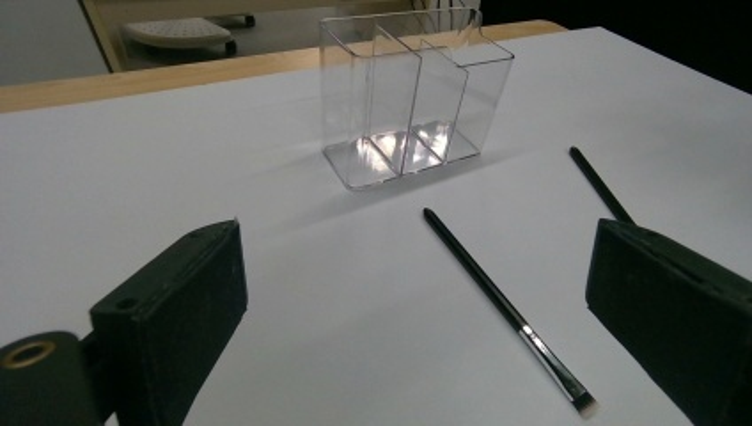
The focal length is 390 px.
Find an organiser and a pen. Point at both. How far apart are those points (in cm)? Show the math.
Organiser: pixel (415, 71), depth ≈ 23.6 cm
Pen: pixel (580, 398), depth ≈ 18.8 cm
Gap in the image plane ≈ 19.4 cm
Depth gap = 23.6 − 18.8 = 4.8 cm
Total distance = √(gap in the image plane² + depth gap²) = √(19.4² + 4.8²) = 20.0 cm
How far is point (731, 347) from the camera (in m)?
0.060
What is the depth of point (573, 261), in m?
0.254
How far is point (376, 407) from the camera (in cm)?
18.0
